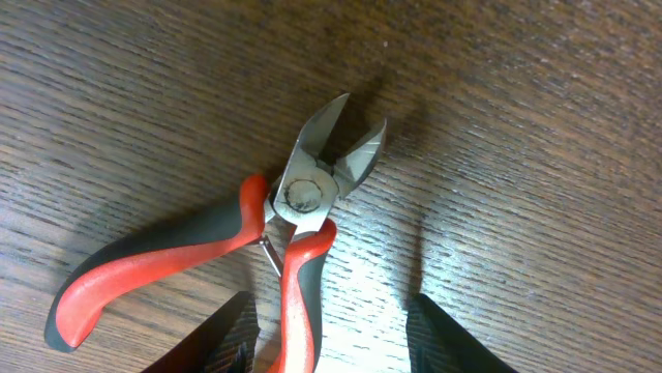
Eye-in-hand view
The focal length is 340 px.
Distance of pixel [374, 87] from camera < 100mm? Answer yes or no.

yes

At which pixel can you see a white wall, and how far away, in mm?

not in frame

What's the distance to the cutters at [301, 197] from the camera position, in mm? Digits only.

74

